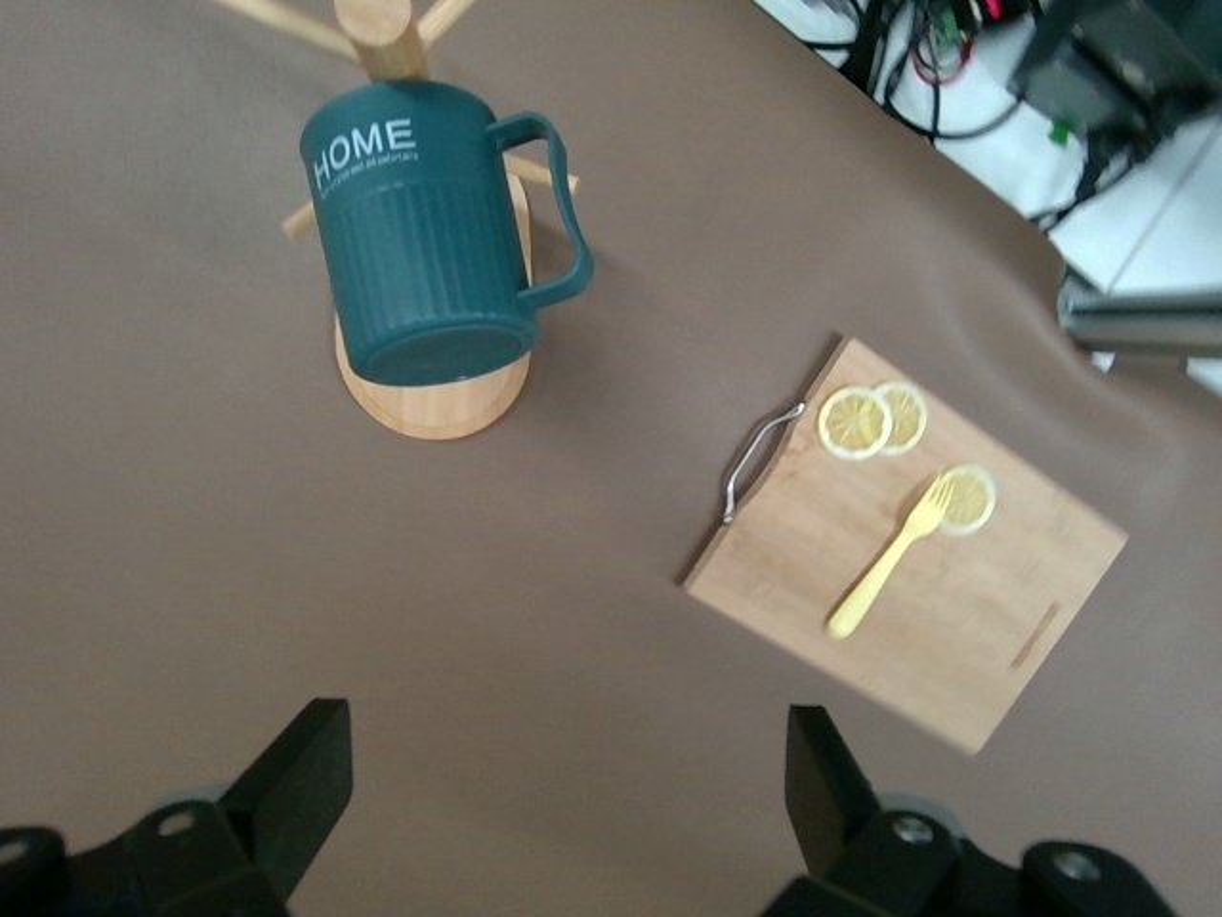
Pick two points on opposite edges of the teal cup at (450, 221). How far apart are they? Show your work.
True size: about 11.6 cm
Edges: (418, 81), (485, 373)
Size in the image = sqrt((485 - 418)^2 + (373 - 81)^2) = 300 px
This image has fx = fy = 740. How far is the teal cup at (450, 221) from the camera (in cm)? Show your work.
Distance from the camera = focal length * true size / size in the image = 740 * 11.6 / 300 = 28.6 cm
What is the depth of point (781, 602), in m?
0.607
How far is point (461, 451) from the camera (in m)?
0.557
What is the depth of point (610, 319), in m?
0.557
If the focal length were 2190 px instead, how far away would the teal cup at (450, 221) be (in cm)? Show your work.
Distance from the camera = focal length * true size / size in the image = 2190 * 11.6 / 300 = 84.7 cm
